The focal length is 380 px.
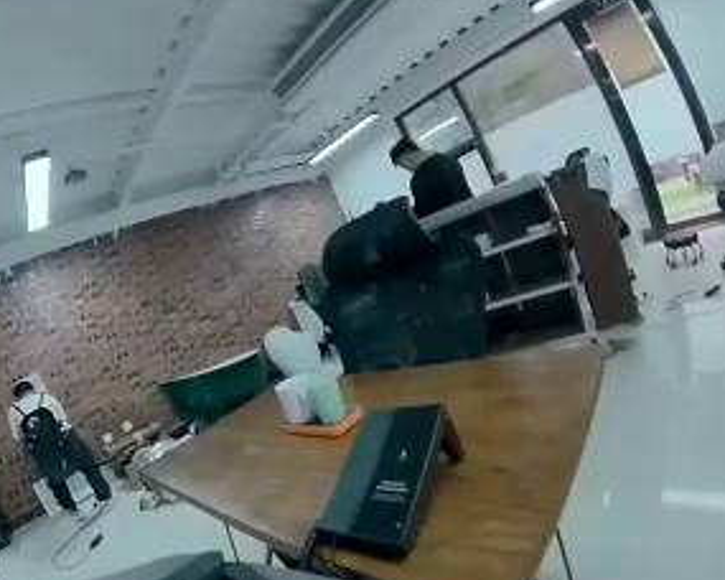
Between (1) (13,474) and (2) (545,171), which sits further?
(2) (545,171)

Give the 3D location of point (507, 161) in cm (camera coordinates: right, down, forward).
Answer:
(170.3, -147.8, 465.3)

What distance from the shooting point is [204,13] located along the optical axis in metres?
2.020

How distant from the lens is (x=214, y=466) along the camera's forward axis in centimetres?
71.8

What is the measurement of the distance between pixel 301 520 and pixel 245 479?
0.215 meters

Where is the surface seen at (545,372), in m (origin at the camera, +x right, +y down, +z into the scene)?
(0.327, 0.133, 0.688)

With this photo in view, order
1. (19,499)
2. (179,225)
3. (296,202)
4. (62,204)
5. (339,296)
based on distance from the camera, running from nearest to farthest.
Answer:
(339,296) → (19,499) → (62,204) → (179,225) → (296,202)

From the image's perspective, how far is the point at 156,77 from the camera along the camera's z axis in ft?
8.055

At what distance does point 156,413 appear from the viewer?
3430mm

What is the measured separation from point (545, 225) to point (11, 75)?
120.86 inches

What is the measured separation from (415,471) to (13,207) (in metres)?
4.005

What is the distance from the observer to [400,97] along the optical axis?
475.5 cm

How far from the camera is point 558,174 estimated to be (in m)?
1.997

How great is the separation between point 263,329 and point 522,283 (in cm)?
314.3

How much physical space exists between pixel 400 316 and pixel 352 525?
0.666 meters

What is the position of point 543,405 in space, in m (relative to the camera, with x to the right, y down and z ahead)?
(0.278, 0.161, 0.579)

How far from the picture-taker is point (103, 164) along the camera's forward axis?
304.4cm

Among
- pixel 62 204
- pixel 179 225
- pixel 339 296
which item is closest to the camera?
pixel 339 296

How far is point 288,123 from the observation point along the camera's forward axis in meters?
3.856

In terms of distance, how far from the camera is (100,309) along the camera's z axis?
3.300 m

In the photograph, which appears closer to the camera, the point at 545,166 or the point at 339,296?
the point at 339,296

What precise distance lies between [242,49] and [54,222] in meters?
2.522
